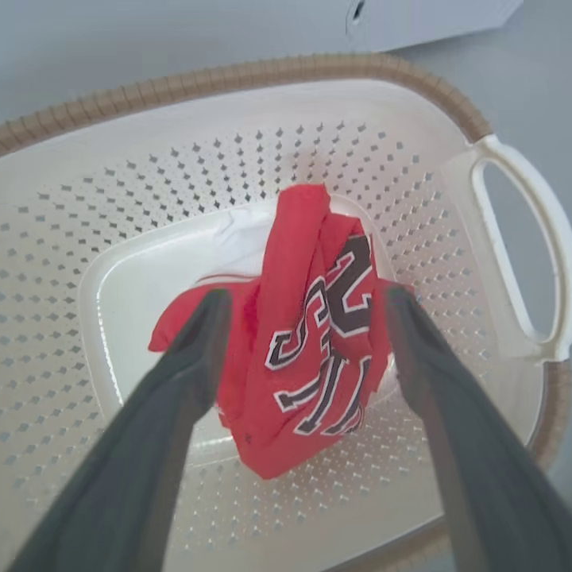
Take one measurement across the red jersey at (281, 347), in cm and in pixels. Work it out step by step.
Physical size ≈ 15.3 cm
Endpoints: (219, 411), (374, 254)
Apparent size = √((374 − 219)² + (411 − 254)²) = 221 px
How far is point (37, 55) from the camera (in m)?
0.220
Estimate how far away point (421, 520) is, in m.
0.187
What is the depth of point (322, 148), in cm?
26.1
